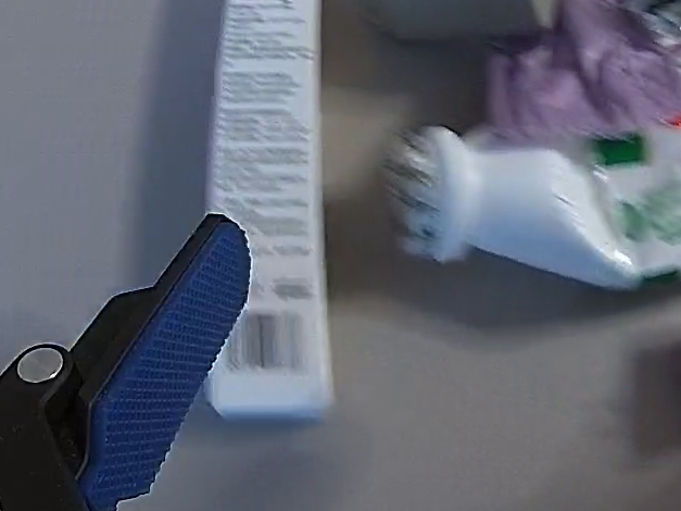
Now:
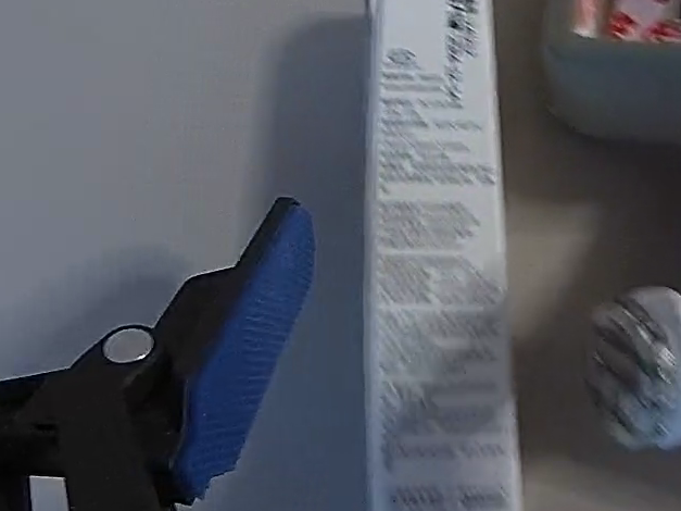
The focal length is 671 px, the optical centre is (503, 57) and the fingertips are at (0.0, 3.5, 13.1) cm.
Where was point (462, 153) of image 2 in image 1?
[288, 39]
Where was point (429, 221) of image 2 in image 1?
[260, 84]
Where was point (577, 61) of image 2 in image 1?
out of view
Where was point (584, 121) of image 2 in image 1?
[397, 25]
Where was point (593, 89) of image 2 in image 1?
out of view
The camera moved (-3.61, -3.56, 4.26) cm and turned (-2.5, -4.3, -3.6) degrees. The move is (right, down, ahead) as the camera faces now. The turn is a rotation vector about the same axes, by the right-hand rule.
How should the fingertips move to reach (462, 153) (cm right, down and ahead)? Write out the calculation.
Same point in image 1: (288, 39)
Lens distortion: small
With the camera's turn undone = (288, 39) rotated by (2.5, 4.3, 3.6) degrees = (344, -1)
Disparity in y = -1 − 153 = -154 px
Pixels from centre = -1 − 57 = -58 px
Depth = (focal length × move down − pixels from centre × move ahead) / disparity = (671 × (-3.56) − (-58) × 4.26) / (-154) = (-2388.76 − (-247.08)) / (-154) = -2141.68 / (-154) = 13.9 cm
Right of the camera = (x − centre x) × depth / focal length = (462 − 503) × 13.9 / 671 = -0.8 cm
Down from the camera = (y − centre y) × depth / focal length = (153 − 57) × 13.9 / 671 = 2.0 cm
Offset = (right, down, depth) − fingertips = (-0.8, 2.0, 13.9) − (0.0, 3.5, 13.1) = (-0.8, -1.5, 0.8) cm
Would the fingertips close on that exact spot? maybe
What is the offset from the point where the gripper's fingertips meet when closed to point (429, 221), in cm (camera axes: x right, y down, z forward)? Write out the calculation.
Same point in image 1: (260, 84)
Lens distortion: small
With the camera's turn undone = (260, 84) rotated by (2.5, 4.3, 3.6) degrees = (315, 41)
Disparity in y = 41 − 221 = -180 px
Pixels from centre = 41 − 57 = -16 px
Depth = (focal length × move down − pixels from centre × move ahead) / disparity = (671 × (-3.56) − (-16) × 4.26) / (-180) = (-2388.76 − (-68.16)) / (-180) = -2320.6 / (-180) = 12.9 cm
Right of the camera = (x − centre x) × depth / focal length = (429 − 503) × 12.9 / 671 = -1.4 cm
Down from the camera = (y − centre y) × depth / focal length = (221 − 57) × 12.9 / 671 = 3.2 cm
Offset = (right, down, depth) − fingertips = (-1.4, 3.2, 12.9) − (0.0, 3.5, 13.1) = (-1.4, -0.3, -0.2) cm
Would the fingertips close on that exact spot? yes
